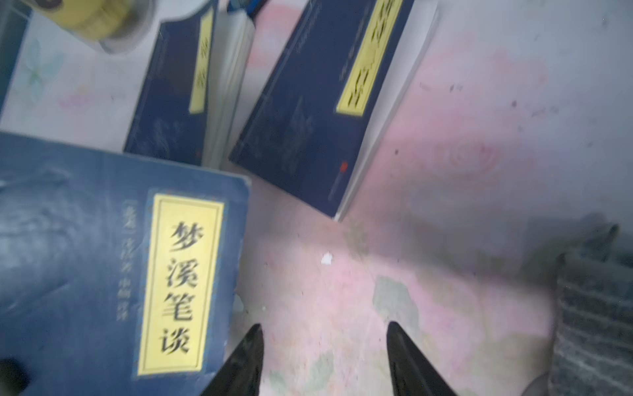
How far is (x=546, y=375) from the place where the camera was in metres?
0.148

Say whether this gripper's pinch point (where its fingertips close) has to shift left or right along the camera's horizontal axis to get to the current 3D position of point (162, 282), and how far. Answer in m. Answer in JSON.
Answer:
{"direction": "left", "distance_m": 0.079}

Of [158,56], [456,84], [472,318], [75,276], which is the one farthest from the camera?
[158,56]

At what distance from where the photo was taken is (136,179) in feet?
0.343

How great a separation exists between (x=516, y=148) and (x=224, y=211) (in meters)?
0.215

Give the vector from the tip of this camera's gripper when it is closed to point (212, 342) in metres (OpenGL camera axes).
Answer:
(-0.059, -0.023, -0.030)

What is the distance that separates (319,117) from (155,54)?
22.6 centimetres

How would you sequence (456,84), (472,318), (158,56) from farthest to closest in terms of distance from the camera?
(158,56), (456,84), (472,318)

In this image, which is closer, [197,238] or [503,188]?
[197,238]

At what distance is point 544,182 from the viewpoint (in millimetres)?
163

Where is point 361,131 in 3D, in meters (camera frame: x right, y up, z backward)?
(0.038, 0.055, -0.185)

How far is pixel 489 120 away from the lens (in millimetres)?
179

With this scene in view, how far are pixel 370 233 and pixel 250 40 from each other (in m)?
0.237

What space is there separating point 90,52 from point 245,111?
292 millimetres

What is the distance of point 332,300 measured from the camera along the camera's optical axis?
190 millimetres

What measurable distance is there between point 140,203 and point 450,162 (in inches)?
8.28

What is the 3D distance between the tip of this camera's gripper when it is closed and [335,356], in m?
0.112

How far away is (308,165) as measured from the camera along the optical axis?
0.203 m

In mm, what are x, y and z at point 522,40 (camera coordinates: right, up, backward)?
(168, 122, -181)

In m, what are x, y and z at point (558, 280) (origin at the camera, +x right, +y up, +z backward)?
(0.168, -0.051, -0.153)

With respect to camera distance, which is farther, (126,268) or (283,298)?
(283,298)

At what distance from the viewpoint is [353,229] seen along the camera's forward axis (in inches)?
7.66

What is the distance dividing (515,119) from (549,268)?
0.105 meters

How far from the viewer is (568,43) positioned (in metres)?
0.172

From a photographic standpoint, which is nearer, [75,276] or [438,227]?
[75,276]

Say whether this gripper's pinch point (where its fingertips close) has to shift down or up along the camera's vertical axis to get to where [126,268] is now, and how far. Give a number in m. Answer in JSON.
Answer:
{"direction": "up", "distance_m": 0.021}

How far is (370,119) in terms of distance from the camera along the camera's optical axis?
0.655 ft
